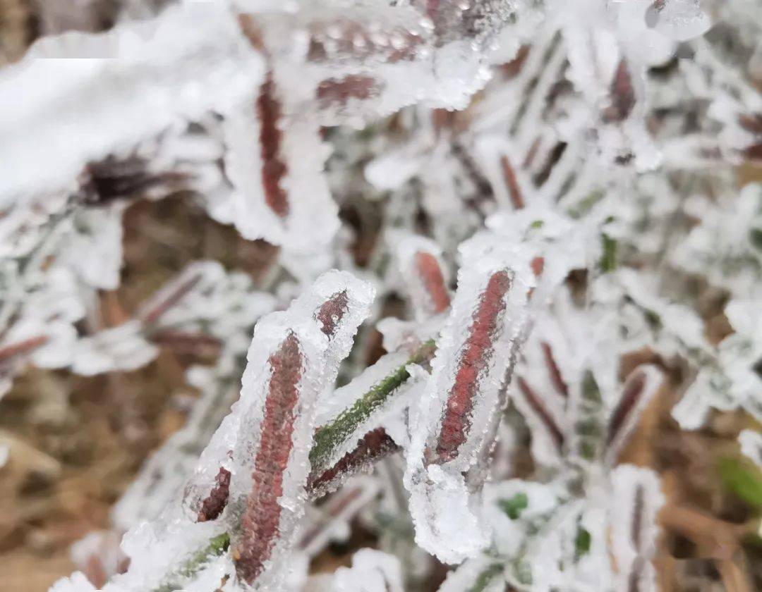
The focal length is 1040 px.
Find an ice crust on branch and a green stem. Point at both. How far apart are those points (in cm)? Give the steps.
Ice crust on branch: at (466, 397), depth ≈ 12.5 cm
Green stem: at (316, 456), depth ≈ 12.8 cm
Offset in the image plane ≈ 2.0 cm
Depth offset = 12.8 - 12.5 = 0.3 cm
Straight-line distance = √(offset in the image plane² + depth offset²) = √(2.0² + 0.3²) = 2.0 cm
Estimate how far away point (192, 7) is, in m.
0.117
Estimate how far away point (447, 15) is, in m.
0.119
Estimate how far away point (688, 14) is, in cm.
12.8
